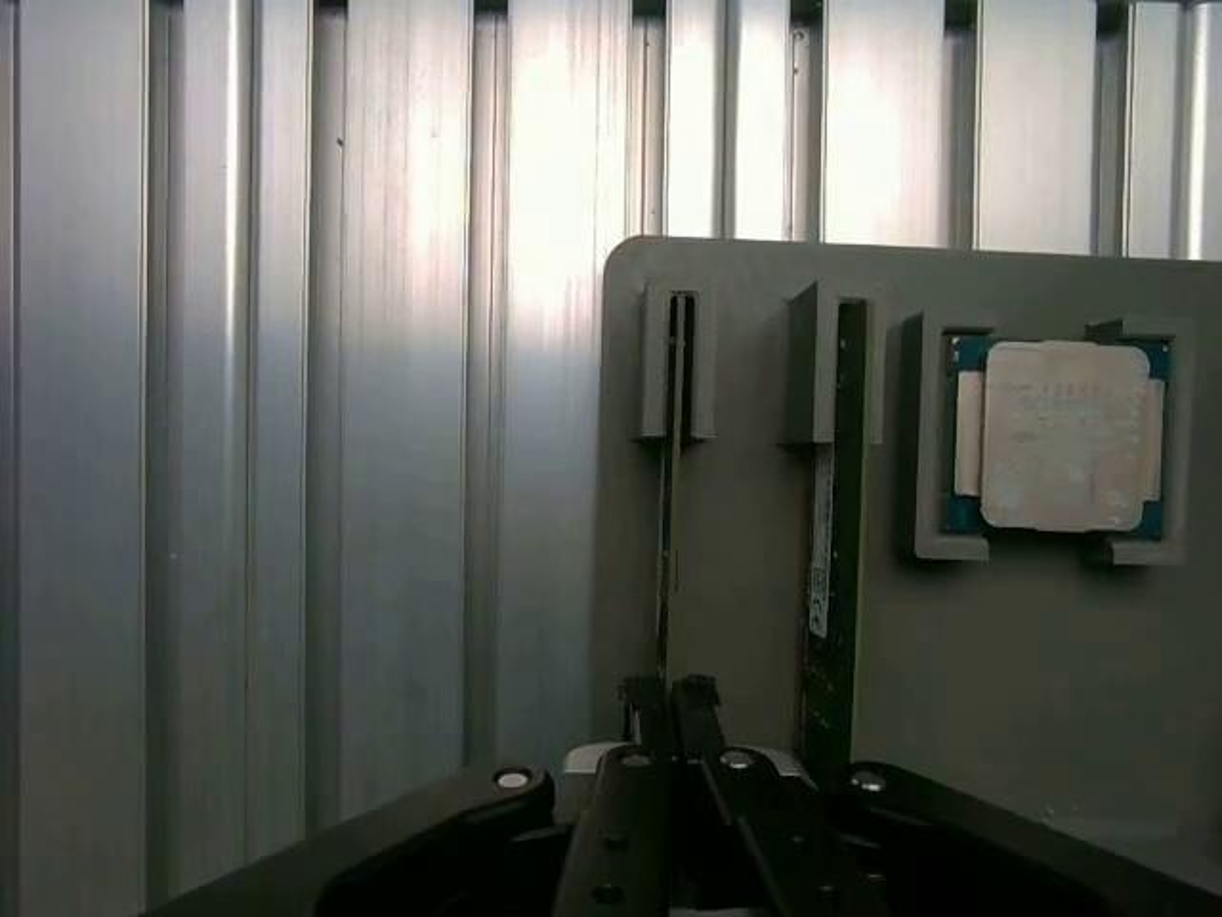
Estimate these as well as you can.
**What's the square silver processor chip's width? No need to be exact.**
about 4 centimetres

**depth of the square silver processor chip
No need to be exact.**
about 17 centimetres

